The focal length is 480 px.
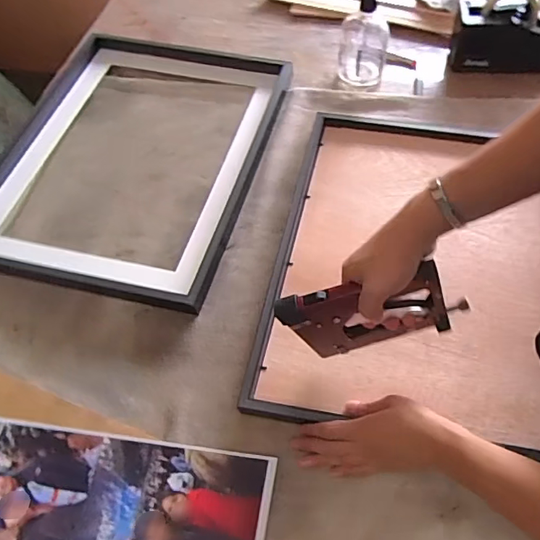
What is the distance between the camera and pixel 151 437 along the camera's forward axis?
56.5 centimetres

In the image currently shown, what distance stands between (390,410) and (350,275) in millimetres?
154

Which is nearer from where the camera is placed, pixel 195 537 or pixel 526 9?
pixel 195 537

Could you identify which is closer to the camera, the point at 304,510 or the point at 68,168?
the point at 304,510

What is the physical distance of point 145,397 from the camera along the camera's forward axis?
1.942 feet

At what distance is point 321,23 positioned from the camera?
970 mm

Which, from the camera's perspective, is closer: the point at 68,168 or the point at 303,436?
the point at 303,436

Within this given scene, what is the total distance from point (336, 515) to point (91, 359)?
0.357 m

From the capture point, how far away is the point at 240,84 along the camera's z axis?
0.874 meters

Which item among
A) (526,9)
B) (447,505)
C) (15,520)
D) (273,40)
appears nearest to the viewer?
(447,505)

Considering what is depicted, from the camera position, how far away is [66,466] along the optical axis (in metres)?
0.566

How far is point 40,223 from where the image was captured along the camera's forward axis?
2.417 feet

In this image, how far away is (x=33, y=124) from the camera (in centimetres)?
88.2

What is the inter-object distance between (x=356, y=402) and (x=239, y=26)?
31.18 inches

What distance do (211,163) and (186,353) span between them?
32.3 centimetres

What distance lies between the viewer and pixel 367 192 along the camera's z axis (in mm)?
709

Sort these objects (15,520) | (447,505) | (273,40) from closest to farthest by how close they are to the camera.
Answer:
(447,505) → (15,520) → (273,40)

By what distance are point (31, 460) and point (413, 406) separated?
1.453 ft

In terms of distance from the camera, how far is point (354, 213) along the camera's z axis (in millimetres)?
688

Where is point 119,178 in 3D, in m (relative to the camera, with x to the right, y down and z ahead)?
(-0.231, -0.142, 0.787)

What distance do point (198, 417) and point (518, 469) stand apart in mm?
353

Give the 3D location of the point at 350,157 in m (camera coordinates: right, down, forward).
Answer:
(0.128, -0.176, 0.750)

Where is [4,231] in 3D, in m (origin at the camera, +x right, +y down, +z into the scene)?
(-0.380, -0.054, 0.743)
